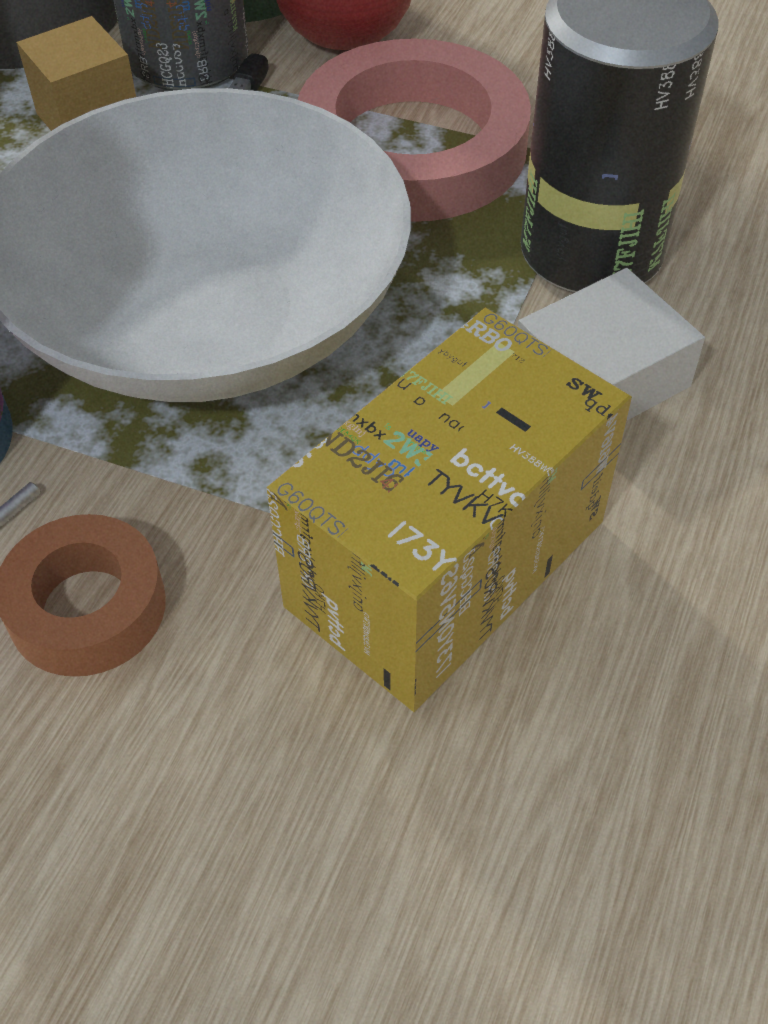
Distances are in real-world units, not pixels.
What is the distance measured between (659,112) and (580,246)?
7.0cm

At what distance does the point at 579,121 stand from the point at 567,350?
8.9 centimetres

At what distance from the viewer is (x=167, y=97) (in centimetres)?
54.4

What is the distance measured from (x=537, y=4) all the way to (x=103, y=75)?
25.5 cm

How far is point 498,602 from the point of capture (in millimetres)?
421

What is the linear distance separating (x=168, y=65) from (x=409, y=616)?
0.38 m

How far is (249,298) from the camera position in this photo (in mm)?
535

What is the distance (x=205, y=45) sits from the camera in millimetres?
612

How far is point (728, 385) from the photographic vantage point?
0.51 metres

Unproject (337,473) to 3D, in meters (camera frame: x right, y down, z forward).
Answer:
(-0.015, -0.012, 0.387)

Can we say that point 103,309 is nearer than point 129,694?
No

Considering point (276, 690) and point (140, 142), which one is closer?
point (276, 690)

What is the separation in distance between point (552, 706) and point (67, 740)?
168 millimetres

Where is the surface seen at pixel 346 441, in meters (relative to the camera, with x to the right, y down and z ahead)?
(-0.012, -0.023, 0.395)

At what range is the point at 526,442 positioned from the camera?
1.294 ft

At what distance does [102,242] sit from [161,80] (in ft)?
0.43

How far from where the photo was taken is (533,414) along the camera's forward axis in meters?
0.40

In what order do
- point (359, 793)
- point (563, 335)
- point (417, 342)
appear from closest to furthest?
point (359, 793), point (563, 335), point (417, 342)

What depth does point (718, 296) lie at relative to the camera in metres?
0.54

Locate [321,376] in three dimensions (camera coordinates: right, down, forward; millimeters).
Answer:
(-27, -58, 512)

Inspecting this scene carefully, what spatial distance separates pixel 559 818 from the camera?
395mm

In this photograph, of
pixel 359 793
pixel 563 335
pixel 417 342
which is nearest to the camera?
pixel 359 793
